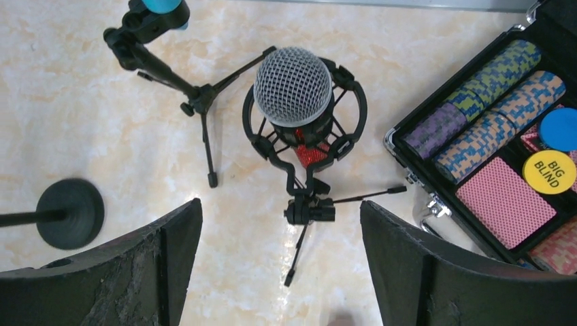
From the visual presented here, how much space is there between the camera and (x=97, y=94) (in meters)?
0.467

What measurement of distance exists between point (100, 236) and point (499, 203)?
548mm

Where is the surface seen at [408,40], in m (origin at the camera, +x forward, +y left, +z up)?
(0.394, -0.162, 0.168)

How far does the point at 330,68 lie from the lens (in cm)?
24.0

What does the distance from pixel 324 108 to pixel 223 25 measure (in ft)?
1.077

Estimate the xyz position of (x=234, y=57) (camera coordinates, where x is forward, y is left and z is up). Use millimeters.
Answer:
(433, 80, 159)

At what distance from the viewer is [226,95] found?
43.0cm

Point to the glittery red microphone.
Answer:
(309, 151)

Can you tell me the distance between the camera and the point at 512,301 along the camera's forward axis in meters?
0.050

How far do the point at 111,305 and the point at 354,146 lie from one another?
0.354 metres

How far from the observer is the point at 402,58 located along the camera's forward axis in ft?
1.291

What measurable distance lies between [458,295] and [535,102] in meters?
0.361

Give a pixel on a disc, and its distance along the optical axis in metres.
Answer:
(70,212), 0.437 metres

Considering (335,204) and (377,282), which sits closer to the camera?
(377,282)

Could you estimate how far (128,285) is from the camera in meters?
0.078

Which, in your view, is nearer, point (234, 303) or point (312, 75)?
point (312, 75)

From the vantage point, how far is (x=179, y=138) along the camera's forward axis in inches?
17.22

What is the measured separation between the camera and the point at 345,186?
39.2 centimetres

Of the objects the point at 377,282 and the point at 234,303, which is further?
the point at 234,303
